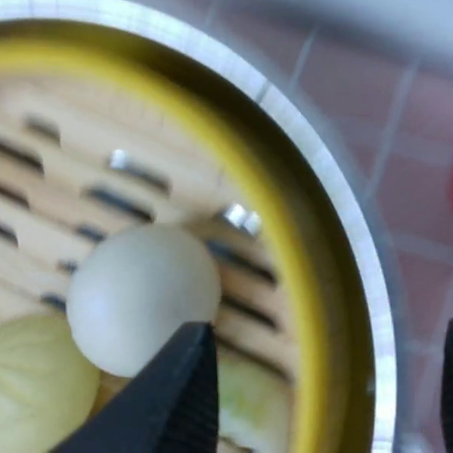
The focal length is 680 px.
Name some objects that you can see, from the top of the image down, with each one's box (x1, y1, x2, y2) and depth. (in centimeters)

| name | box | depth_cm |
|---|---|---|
| white round vegetable | [67, 225, 221, 377] | 21.8 |
| pale green vegetable | [218, 350, 292, 453] | 23.7 |

